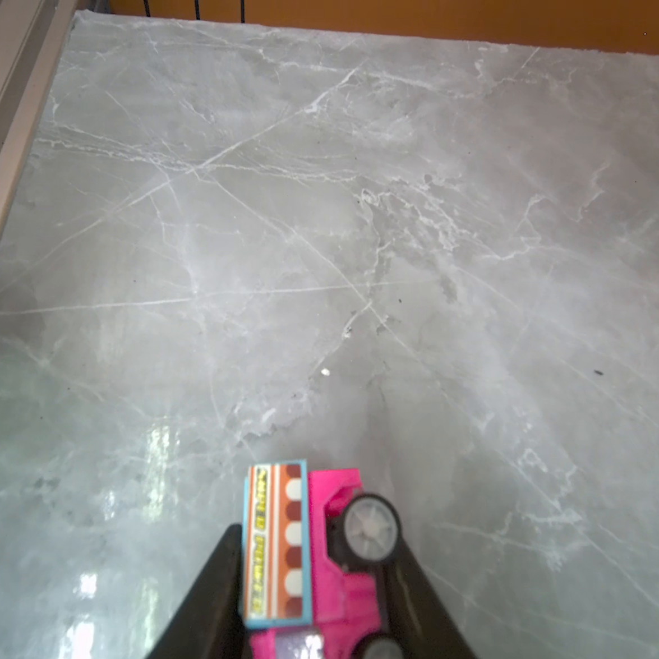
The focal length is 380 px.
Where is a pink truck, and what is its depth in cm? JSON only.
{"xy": [321, 531], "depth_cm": 7.9}
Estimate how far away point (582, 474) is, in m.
0.122
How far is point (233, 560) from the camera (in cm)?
7.8
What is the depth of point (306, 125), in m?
0.200
